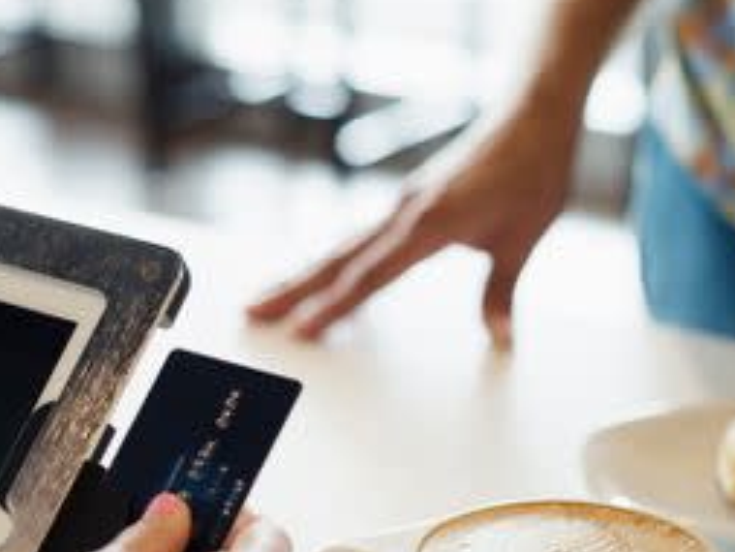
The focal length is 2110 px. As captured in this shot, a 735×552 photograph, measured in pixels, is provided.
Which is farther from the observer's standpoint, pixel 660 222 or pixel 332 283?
pixel 660 222

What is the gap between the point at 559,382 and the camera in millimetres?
1222

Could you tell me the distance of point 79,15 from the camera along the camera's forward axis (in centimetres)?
462

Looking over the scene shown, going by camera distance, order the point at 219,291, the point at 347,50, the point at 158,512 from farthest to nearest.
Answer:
1. the point at 347,50
2. the point at 219,291
3. the point at 158,512

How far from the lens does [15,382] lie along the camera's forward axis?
80 cm

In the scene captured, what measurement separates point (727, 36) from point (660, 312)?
236 mm

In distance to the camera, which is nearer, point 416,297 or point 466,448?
point 466,448

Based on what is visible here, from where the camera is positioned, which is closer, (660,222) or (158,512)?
(158,512)

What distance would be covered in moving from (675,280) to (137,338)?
0.81 m

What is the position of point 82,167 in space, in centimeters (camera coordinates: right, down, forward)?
(-55, -21, 410)

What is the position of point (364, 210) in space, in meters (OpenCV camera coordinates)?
(-0.01, -0.12, 3.92)

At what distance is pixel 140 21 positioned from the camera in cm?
417

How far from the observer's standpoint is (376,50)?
4356 mm

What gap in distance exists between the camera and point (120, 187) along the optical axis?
4.01 metres

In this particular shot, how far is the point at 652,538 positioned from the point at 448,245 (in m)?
0.53

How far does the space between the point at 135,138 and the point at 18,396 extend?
353cm

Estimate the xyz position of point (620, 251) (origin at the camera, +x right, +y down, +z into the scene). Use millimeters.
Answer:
(448, -43, 3744)

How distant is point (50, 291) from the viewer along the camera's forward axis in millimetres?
805

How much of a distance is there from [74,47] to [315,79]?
1.98ft

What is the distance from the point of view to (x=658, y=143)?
61.3 inches

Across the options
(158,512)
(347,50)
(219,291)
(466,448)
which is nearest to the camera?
(158,512)

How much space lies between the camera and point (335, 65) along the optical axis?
4.21 m

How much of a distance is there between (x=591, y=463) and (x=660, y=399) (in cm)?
16
